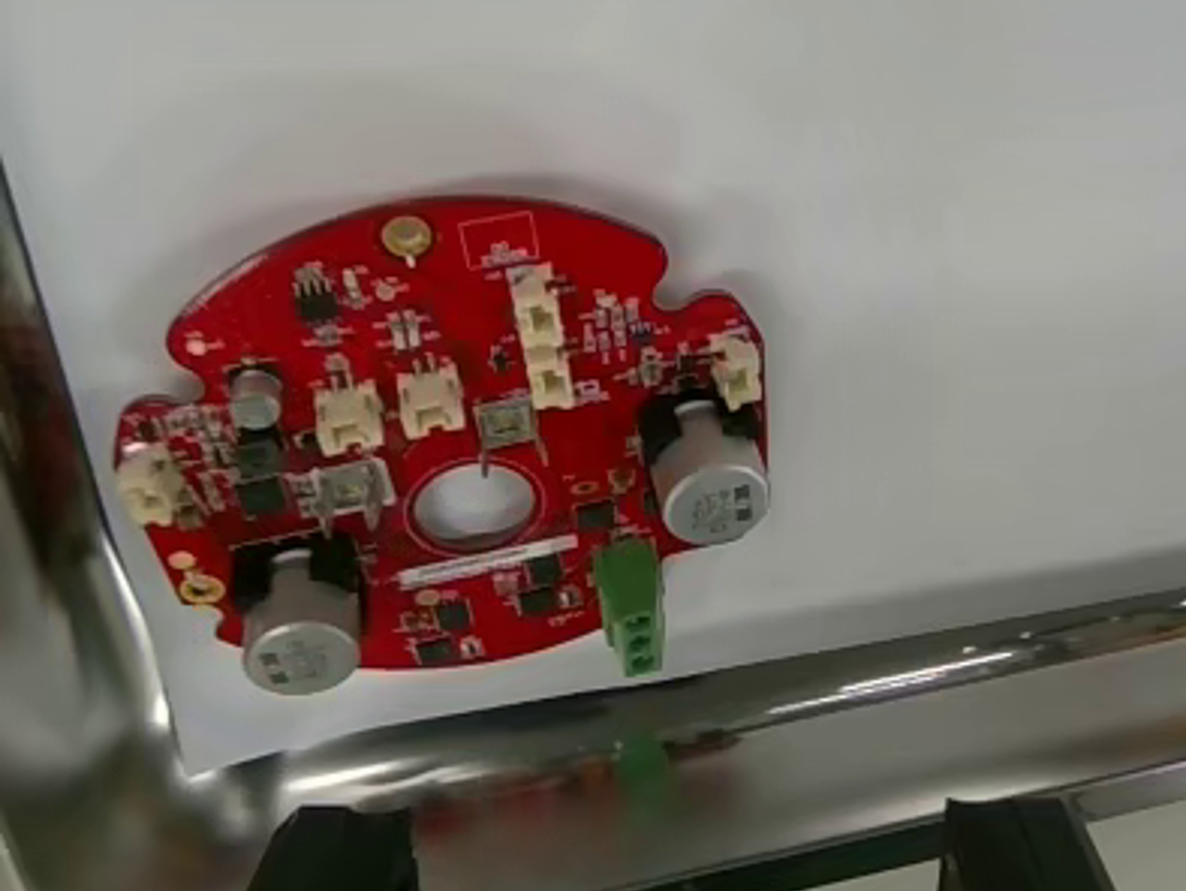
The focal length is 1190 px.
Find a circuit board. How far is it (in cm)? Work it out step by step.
Pixel: (332, 392)
Edges: (119, 429), (763, 437)
Size in the image = sqrt((763 - 119)^2 + (437 - 429)^2) = 644 px
True size: about 8.8 cm
Depth = focal length * true size / size in the image = 1190 * 8.8 / 644 = 16.3 cm
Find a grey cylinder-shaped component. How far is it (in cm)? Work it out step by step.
Pixel: (705, 480)
Edges: (691, 405), (725, 539)
Size in the image = sqrt((725 - 691)^2 + (539 - 405)^2) = 138 px
True size: about 2.0 cm
Depth = focal length * true size / size in the image = 1190 * 2.0 / 138 = 17.2 cm
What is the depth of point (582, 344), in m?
0.17
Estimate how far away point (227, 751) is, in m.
0.19
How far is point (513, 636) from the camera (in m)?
0.20
